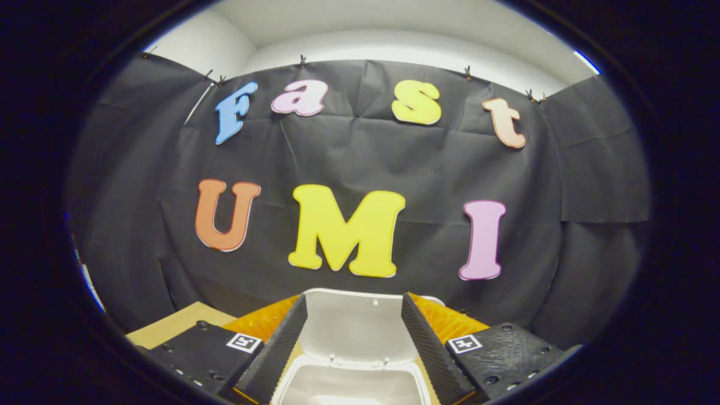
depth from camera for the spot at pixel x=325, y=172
Roughly 0.618 meters from the viewpoint.
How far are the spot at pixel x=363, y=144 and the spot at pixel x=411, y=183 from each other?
~0.215 meters
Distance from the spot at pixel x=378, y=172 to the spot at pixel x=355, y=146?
Looks like 0.132 meters.
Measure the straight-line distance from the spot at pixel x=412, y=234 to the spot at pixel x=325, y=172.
Around 0.355 meters.
